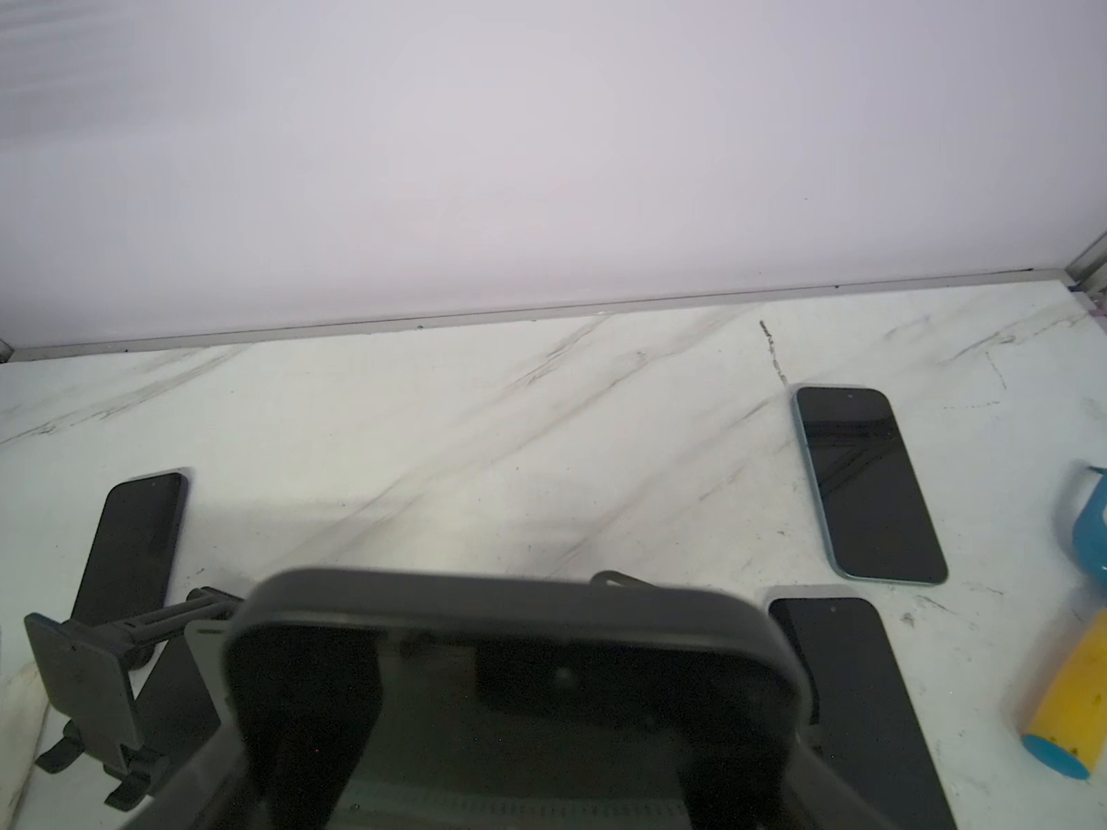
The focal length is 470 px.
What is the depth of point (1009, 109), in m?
0.350
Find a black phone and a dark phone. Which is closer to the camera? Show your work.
Black phone: at (879, 531), depth ~ 33.5 cm
Dark phone: at (127, 572), depth ~ 37.9 cm
Comparison: 33.5 < 37.9
Closer to the camera: black phone
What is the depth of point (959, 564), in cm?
32.5
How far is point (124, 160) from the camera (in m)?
0.381
